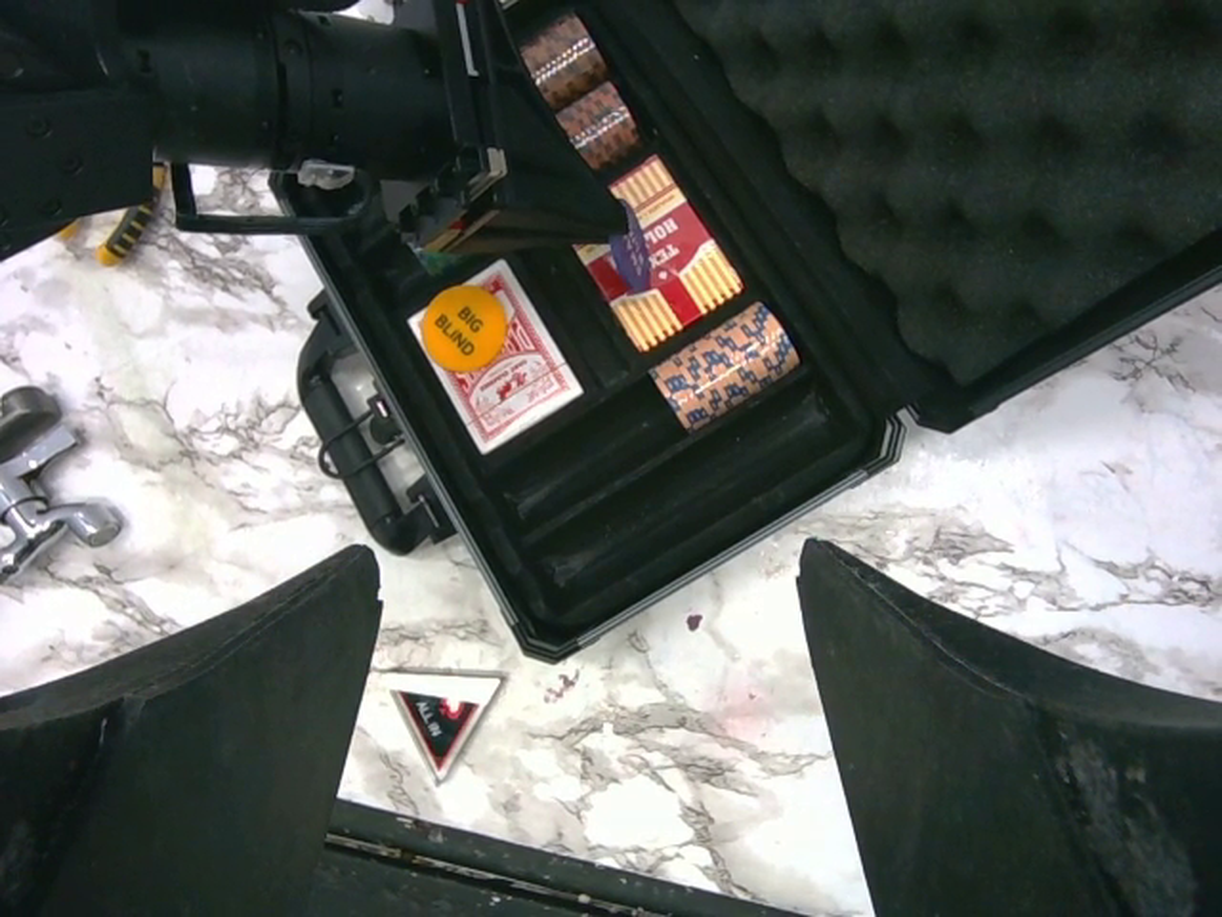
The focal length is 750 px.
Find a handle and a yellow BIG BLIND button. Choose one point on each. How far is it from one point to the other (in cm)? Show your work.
Handle: pixel (401, 530), depth ≈ 41.6 cm
Yellow BIG BLIND button: pixel (464, 329), depth ≈ 41.3 cm
Offset across the image ≈ 11.6 cm
Depth offset = 41.6 − 41.3 = 0.3 cm
Total distance = √(offset across the image² + depth offset²) = √(11.6² + 0.3²) = 11.6 cm
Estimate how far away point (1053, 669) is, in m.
0.082
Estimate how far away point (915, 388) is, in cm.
34.5
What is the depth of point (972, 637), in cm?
9.3
